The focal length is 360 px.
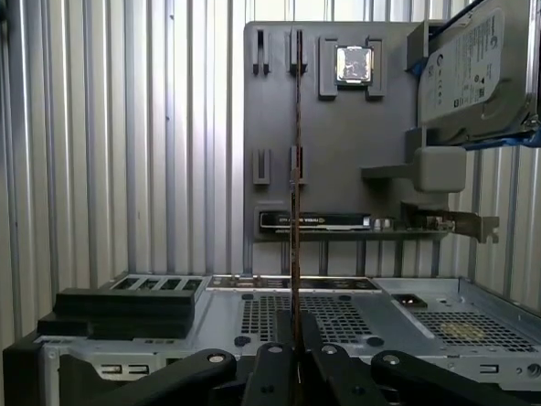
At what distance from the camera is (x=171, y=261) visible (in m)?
0.365

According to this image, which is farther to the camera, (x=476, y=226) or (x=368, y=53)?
(x=368, y=53)

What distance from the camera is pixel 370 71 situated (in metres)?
0.346

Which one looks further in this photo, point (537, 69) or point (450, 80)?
point (450, 80)

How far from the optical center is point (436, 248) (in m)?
0.377

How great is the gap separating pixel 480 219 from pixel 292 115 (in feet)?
0.621

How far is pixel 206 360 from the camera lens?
0.342ft

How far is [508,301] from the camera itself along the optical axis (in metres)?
0.299

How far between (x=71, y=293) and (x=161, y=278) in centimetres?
11.8

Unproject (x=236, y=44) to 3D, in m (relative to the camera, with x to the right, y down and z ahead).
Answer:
(-0.034, -0.155, 0.356)

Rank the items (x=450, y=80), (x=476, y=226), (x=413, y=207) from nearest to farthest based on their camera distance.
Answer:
(x=476, y=226), (x=450, y=80), (x=413, y=207)

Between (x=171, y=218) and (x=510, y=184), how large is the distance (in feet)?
1.153

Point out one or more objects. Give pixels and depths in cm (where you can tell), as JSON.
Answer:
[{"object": "tray", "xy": [341, 125], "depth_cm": 35.8}, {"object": "ram", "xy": [297, 171]}, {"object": "hard drive", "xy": [473, 65], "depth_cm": 26.9}, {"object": "chip", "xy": [355, 63], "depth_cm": 34.4}]

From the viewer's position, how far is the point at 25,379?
0.650 feet

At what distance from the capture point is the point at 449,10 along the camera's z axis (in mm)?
362

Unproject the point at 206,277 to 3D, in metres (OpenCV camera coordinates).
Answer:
(-0.063, 0.074, 0.356)

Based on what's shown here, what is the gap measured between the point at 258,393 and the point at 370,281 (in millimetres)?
290

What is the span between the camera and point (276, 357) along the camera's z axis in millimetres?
107
